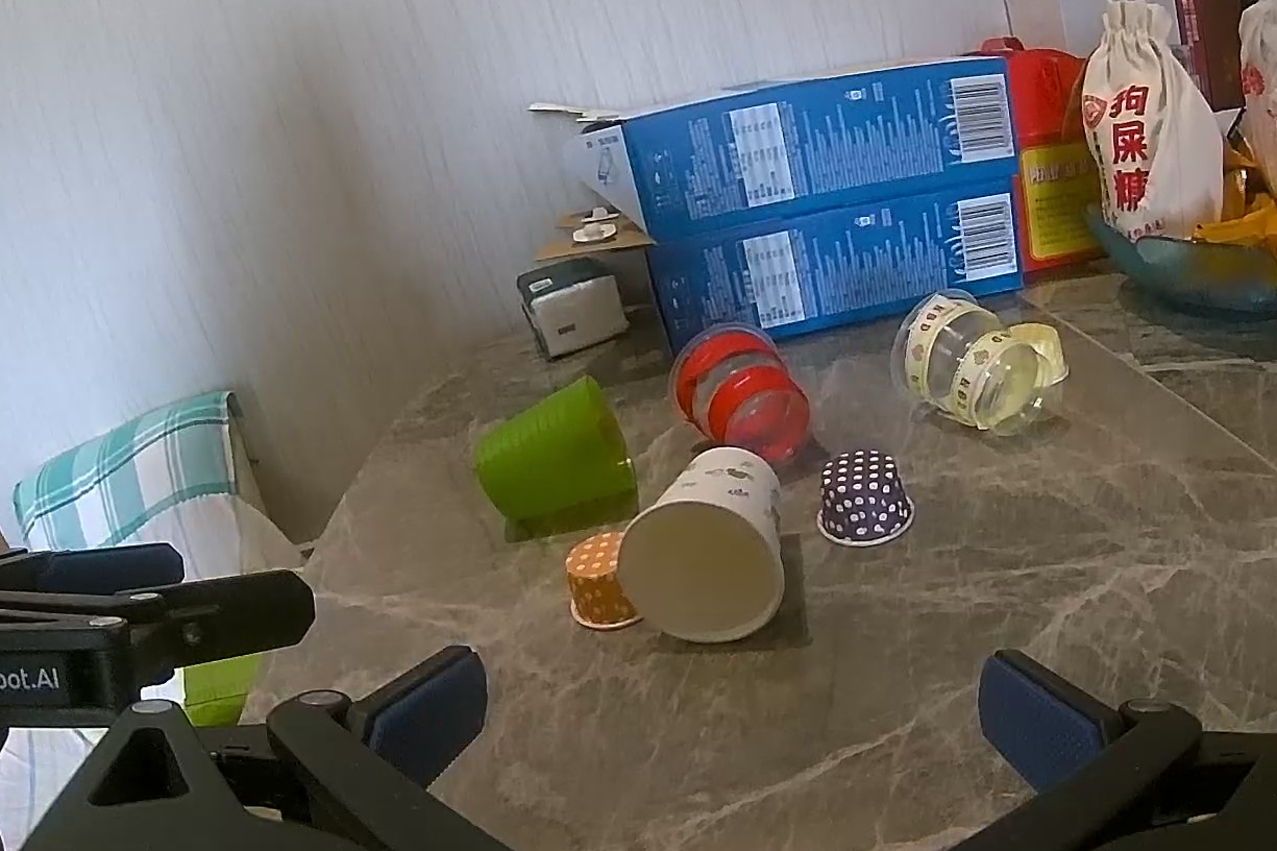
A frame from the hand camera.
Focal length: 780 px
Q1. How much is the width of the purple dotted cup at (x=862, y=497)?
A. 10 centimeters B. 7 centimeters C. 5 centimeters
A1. C

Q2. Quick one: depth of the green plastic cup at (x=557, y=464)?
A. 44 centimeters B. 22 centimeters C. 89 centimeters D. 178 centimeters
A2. A

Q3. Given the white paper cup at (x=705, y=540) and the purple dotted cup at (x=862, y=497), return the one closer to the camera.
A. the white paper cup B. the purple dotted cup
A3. A

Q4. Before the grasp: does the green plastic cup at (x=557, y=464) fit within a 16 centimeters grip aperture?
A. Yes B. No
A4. A

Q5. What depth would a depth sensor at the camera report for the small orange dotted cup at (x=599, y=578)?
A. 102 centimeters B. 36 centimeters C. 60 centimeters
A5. B

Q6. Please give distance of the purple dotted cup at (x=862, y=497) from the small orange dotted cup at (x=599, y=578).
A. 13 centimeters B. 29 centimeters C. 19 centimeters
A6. A

